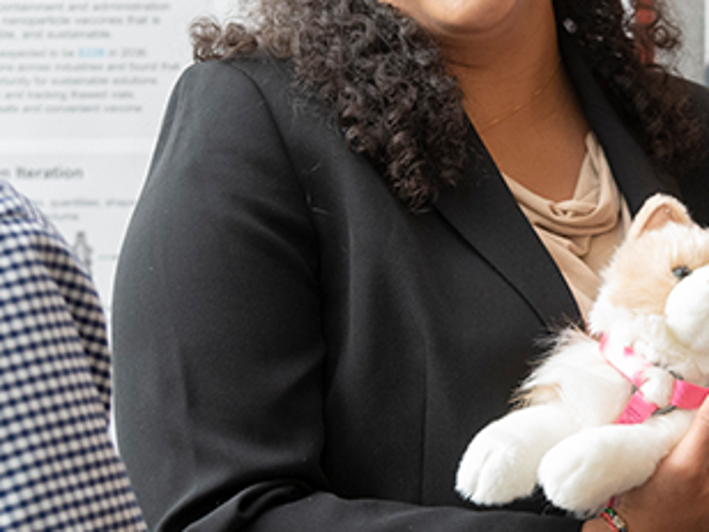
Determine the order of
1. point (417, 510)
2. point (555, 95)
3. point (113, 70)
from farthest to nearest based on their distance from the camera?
point (113, 70) → point (555, 95) → point (417, 510)

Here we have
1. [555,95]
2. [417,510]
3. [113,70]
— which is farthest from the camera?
[113,70]

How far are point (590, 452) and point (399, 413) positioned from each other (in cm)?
20

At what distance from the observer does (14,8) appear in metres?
3.05

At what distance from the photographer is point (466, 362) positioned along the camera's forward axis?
130 cm

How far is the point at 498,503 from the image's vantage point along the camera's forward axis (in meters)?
1.24

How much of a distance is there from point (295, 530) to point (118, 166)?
1.91m

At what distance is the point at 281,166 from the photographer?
135 cm

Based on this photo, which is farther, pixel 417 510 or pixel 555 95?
pixel 555 95

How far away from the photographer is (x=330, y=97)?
138cm

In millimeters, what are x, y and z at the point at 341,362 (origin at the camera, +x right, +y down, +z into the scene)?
(-9, 81, 1315)

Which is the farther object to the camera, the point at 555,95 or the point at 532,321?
the point at 555,95

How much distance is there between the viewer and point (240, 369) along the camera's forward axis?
1.29 m

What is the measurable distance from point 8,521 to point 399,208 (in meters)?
0.69

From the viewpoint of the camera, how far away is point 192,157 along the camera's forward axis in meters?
1.36

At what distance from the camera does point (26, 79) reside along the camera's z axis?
3.06m

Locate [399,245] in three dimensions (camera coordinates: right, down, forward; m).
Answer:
(0.04, -0.02, 1.33)

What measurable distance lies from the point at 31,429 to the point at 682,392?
25.7 inches

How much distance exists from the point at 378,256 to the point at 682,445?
0.31m

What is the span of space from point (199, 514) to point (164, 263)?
0.21 meters

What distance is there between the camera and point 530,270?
1.33m

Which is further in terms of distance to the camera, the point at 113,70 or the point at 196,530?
the point at 113,70

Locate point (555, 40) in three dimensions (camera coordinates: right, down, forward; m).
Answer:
(0.21, -0.24, 1.60)
